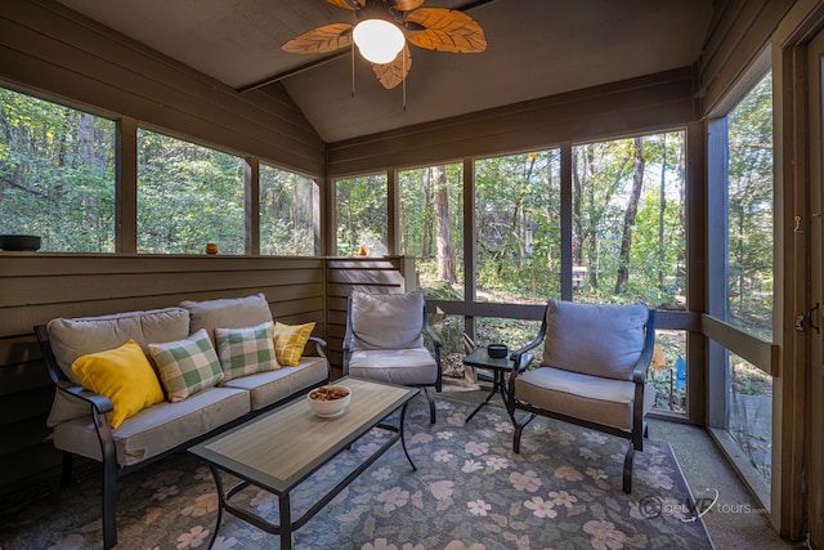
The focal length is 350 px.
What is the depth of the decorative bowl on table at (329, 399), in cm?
179.4
